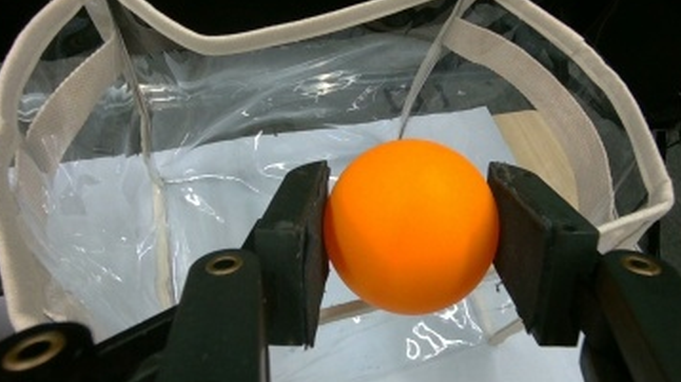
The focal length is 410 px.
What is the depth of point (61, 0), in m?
0.180
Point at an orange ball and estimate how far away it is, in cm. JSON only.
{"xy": [409, 211], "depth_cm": 8.6}
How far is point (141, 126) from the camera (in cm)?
29.6
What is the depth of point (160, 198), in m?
0.354
